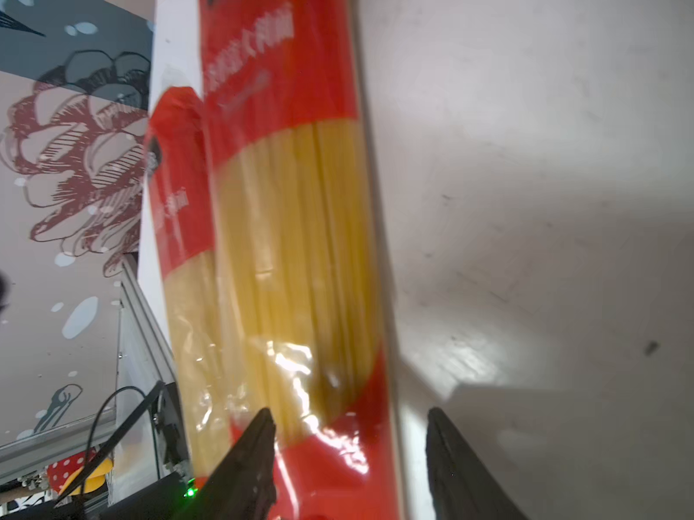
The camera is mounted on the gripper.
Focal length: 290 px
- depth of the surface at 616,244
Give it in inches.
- 2.6 inches.
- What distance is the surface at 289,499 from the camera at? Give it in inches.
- 4.4 inches.
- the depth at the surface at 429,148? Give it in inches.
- 3.8 inches.
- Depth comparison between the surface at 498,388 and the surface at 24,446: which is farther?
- The surface at 24,446.
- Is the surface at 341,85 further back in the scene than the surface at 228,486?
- Yep.
